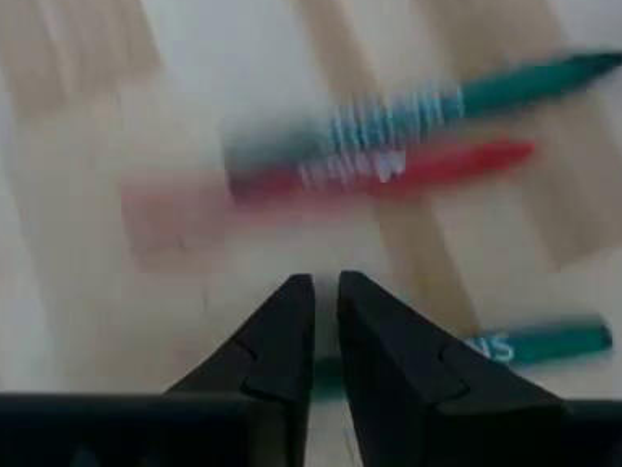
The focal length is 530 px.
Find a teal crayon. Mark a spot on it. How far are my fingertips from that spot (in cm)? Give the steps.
Where the fingertips would meet: at (328, 298), depth ≈ 11.0 cm
Teal crayon: at (378, 123), depth ≈ 11.8 cm
Ahead = object depth − fingertip depth = 11.8 − 11.0 = 0.8 cm
Right of the fingertips ≈ 1.2 cm
Down from the fingertips ≈ -3.8 cm
Straight-line distance = √(ahead² + right² + down²) = √(0.8² + 1.2² + (-3.8)²) = 4.1 cm
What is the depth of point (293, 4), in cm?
12.5
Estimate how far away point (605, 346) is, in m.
0.107
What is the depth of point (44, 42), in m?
0.128
